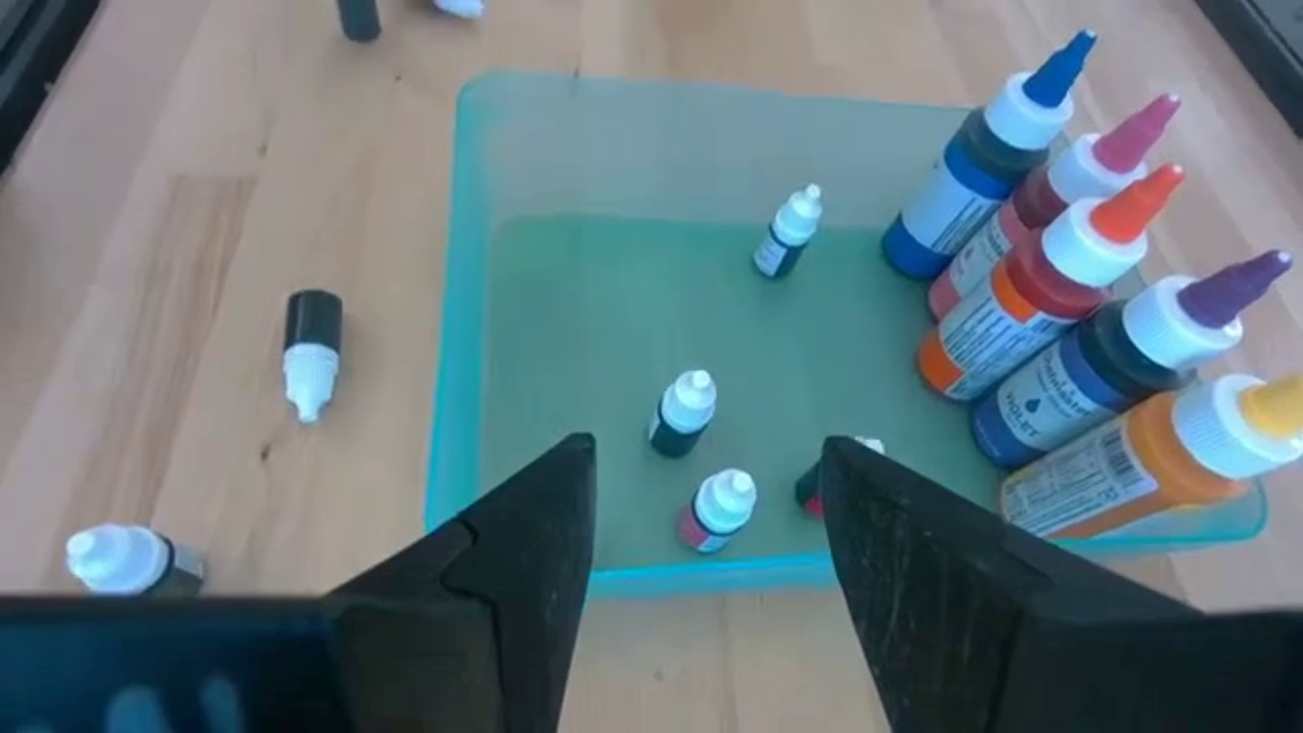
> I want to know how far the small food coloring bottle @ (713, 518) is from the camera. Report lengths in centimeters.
20.8 centimeters.
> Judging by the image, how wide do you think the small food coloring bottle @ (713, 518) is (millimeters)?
17 millimeters.
